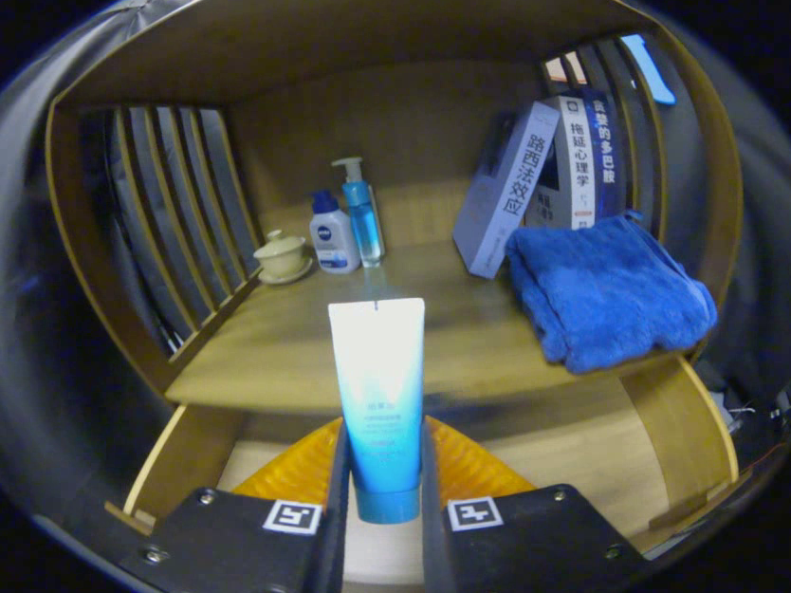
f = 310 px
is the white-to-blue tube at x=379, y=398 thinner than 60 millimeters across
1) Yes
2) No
1

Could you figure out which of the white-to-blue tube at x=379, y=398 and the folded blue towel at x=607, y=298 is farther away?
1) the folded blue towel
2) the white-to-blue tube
1

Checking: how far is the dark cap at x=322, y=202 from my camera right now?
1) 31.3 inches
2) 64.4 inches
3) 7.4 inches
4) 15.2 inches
4

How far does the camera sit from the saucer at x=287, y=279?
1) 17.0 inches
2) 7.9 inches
1

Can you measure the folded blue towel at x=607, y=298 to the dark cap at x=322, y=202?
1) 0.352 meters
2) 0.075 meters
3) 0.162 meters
1

